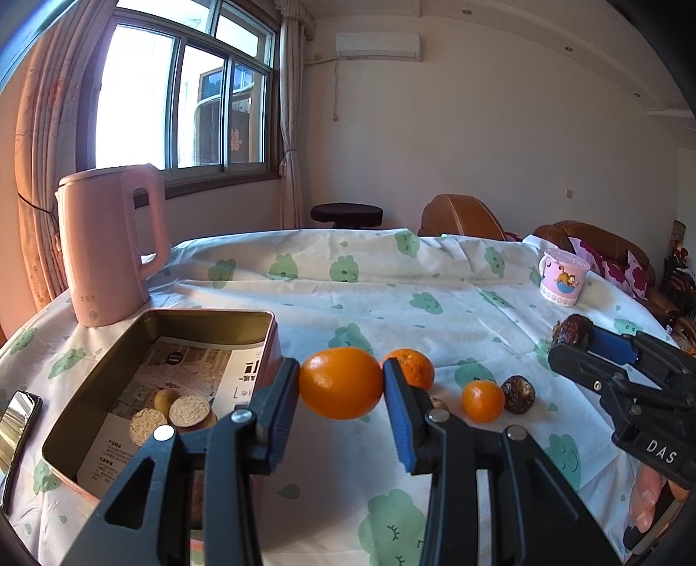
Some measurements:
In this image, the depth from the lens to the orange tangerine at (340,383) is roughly 4.1 inches.
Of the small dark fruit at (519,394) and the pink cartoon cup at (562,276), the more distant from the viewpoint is the pink cartoon cup.
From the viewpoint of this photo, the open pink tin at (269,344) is 7.8 inches away.
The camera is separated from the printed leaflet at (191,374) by 8.4 inches.
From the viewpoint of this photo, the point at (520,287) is 16.3 inches away.
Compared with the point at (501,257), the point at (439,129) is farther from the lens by 59.8 inches.
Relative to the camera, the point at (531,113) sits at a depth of 62.8 inches.
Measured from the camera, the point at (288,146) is 79.6 inches away.
